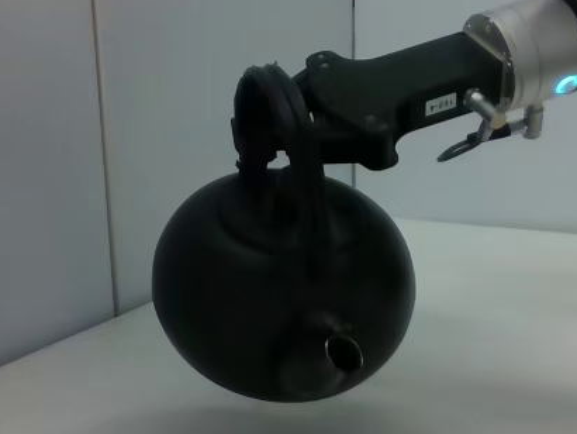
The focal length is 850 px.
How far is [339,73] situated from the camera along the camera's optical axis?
0.426 m

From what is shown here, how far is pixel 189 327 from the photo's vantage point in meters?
0.377

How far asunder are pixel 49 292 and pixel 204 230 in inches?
10.59

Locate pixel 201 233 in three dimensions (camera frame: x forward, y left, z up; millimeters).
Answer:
(379, 38, -7)

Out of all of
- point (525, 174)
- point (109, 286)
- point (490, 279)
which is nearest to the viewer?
point (109, 286)

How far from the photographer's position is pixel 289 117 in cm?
35.6

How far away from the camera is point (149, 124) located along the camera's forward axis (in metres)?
0.677

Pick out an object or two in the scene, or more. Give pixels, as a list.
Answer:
- handle (269, 121)

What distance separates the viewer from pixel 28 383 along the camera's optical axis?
1.763 feet

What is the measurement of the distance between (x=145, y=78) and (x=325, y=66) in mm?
276

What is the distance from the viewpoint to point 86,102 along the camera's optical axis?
2.025ft

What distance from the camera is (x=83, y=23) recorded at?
60.7 centimetres

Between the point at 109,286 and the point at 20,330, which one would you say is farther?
the point at 109,286

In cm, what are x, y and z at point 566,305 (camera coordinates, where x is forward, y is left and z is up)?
(66.1, -20.5, -6.6)

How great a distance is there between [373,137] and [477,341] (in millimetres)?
231

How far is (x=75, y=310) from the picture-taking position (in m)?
0.630

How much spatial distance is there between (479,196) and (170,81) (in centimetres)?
37.3
